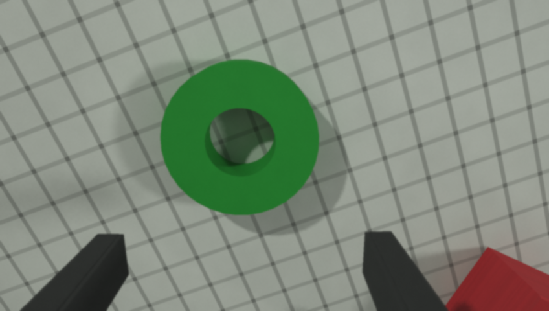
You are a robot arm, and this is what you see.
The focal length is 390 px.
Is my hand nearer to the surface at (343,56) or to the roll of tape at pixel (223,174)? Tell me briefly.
Closer one's the roll of tape at pixel (223,174).
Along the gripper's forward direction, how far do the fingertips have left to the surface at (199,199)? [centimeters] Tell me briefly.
About 5.7 cm along the axis.
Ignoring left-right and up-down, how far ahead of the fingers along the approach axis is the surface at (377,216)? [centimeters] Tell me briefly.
Something like 7.9 cm.
